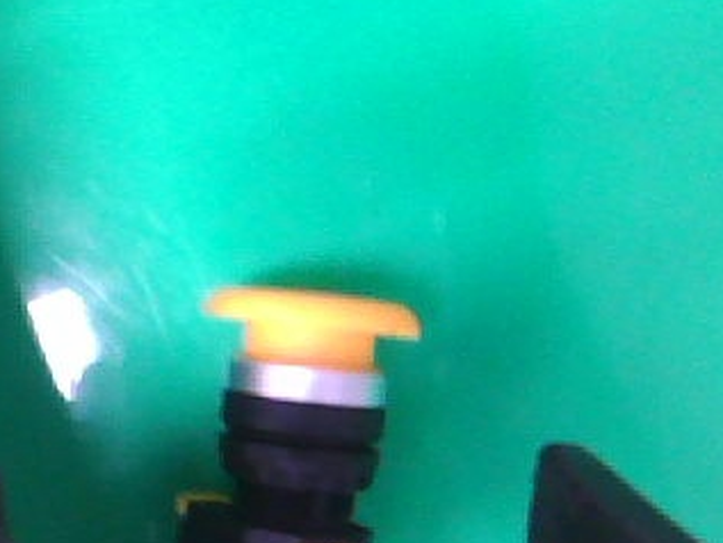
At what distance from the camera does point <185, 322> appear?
21.5 cm from the camera.
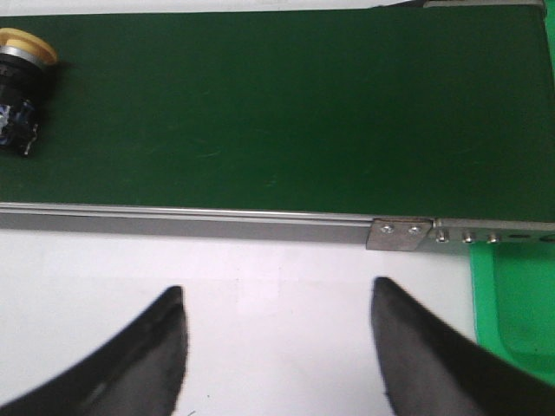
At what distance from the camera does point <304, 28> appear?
30.3 cm from the camera.
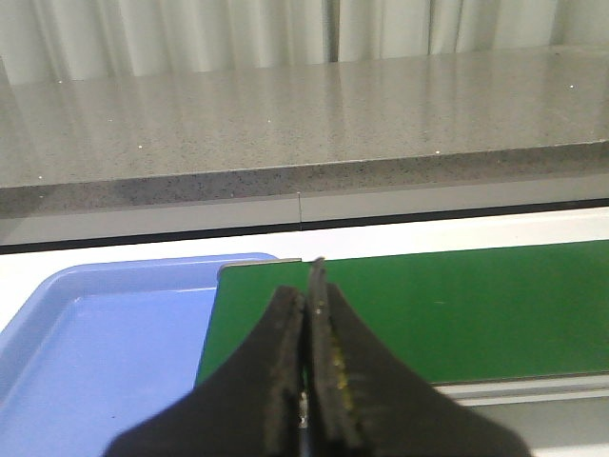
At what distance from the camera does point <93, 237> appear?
62.0 cm from the camera.
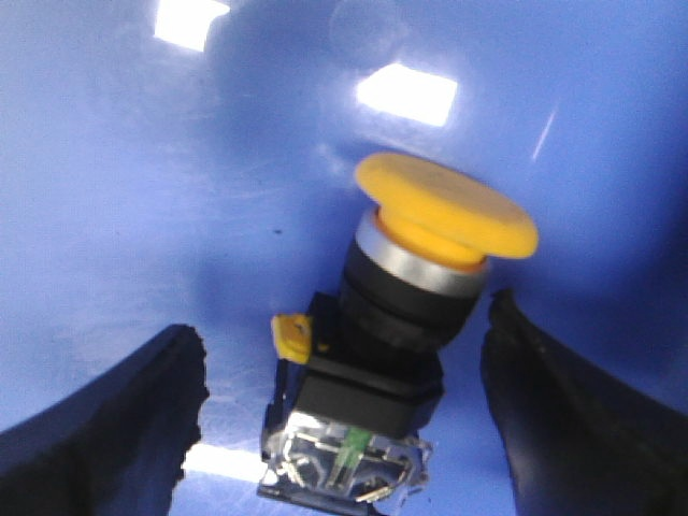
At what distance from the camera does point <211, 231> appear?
12.7 cm from the camera.
